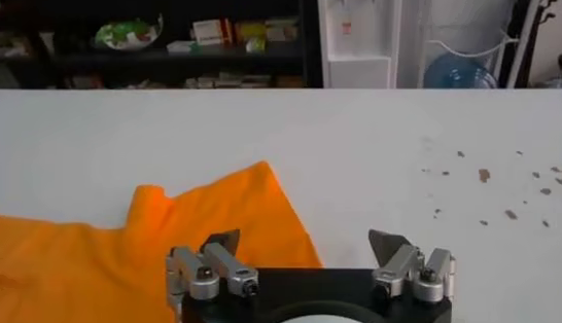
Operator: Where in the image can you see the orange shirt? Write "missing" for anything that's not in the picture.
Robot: 79,274
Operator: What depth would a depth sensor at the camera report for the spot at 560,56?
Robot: 130.4 cm
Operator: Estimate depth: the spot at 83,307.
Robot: 23.5 cm
